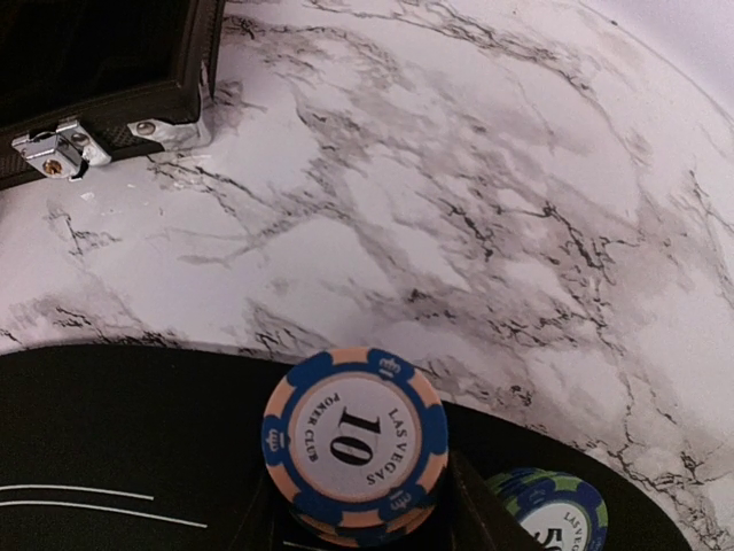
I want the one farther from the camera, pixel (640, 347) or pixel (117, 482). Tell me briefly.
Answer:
Between pixel (117, 482) and pixel (640, 347), the one that lies farther from the camera is pixel (640, 347).
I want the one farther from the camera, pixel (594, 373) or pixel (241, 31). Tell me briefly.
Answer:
Between pixel (241, 31) and pixel (594, 373), the one that lies farther from the camera is pixel (241, 31).
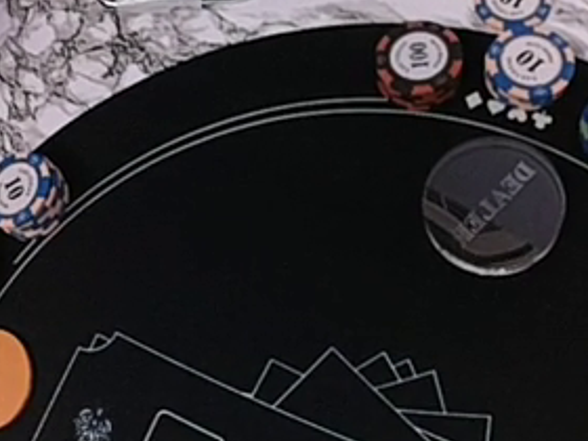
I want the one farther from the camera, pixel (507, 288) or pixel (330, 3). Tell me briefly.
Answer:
Between pixel (330, 3) and pixel (507, 288), the one that lies farther from the camera is pixel (330, 3).
